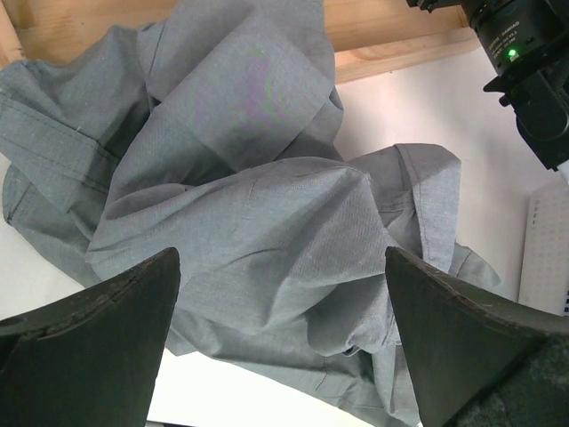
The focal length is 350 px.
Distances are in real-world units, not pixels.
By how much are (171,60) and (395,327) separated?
241mm

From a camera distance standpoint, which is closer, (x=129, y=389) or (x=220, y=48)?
(x=129, y=389)

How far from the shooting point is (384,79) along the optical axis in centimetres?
42.5

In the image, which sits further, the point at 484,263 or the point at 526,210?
the point at 526,210

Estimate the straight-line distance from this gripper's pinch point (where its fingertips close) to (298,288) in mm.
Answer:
92

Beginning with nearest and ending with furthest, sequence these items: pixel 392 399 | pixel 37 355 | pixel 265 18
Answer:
pixel 37 355 < pixel 265 18 < pixel 392 399

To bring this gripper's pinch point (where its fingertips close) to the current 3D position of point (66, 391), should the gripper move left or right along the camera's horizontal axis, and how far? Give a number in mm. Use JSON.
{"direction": "left", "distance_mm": 45}

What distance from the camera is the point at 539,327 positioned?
0.215 ft

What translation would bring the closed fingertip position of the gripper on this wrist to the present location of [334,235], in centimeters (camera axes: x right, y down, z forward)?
(3.3, -0.5, 7.2)

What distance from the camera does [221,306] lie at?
0.817ft

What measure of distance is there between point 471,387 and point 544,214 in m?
0.532

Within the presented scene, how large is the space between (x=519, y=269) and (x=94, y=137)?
1.857 ft

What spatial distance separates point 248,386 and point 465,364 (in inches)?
10.56

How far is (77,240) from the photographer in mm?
238

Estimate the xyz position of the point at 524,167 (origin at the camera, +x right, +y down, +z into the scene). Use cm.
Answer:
(37.7, -7.4, 54.4)

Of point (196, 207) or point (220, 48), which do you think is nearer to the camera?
point (196, 207)

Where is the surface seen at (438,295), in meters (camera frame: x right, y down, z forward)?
(0.043, 0.023, 0.097)

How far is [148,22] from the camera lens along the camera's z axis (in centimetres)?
29.2

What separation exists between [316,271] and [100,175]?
0.524 feet

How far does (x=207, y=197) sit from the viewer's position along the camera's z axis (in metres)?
0.207

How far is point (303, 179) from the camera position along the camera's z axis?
223mm

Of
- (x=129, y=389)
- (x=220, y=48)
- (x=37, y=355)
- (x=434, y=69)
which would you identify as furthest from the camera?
(x=434, y=69)

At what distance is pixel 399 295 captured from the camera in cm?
13.2

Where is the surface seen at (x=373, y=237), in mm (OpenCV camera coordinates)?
(54, 15, 215)

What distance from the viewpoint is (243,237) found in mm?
230

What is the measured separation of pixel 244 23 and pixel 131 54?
8.4cm

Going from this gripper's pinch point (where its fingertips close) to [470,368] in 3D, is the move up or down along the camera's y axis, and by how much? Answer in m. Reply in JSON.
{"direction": "down", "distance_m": 0.018}
